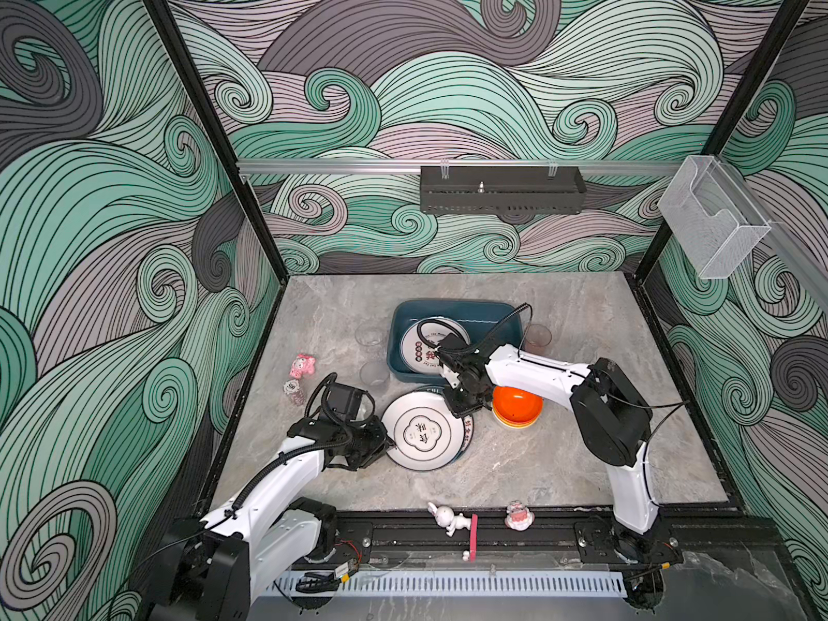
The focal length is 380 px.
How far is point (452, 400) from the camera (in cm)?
81.6
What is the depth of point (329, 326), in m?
1.12
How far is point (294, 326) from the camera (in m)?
1.09
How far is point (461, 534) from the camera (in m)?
0.75
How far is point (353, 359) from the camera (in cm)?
103.7
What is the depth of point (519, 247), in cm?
122.3
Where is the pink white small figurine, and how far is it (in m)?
(519, 517), 0.749 m
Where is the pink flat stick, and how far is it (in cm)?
(474, 518), 73.9 cm
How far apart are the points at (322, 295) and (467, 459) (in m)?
0.67
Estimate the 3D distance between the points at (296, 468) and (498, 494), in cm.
46.0
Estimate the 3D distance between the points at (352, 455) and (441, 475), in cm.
22.6
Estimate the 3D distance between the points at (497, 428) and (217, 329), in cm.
73.2
